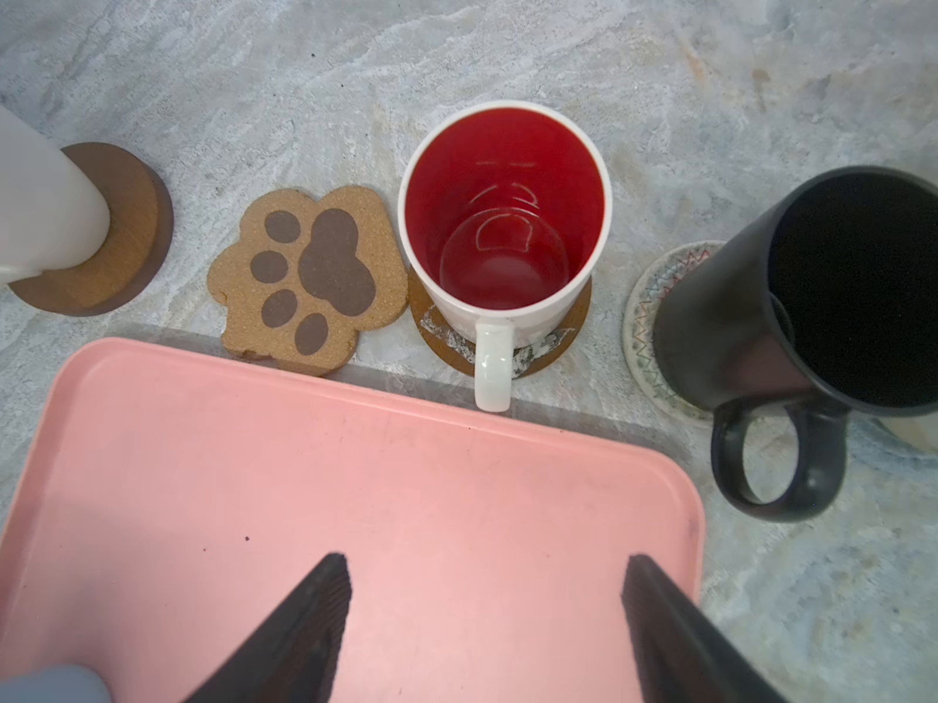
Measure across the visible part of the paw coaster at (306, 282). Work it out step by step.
Actual size ≈ 12.2 cm
Edges: (282, 189), (331, 370)
Size in pixels = sqrt((331 - 282)^2 + (370 - 189)^2) = 188 px
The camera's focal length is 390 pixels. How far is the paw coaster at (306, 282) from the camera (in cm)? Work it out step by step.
Depth = focal length * actual size / size in pixels = 390 * 12.2 / 188 = 25.3 cm
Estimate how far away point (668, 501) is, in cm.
22.5
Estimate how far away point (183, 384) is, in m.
0.249
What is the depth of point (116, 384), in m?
0.250
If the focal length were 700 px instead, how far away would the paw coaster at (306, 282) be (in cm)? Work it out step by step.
Depth = focal length * actual size / size in pixels = 700 * 12.2 / 188 = 45.4 cm
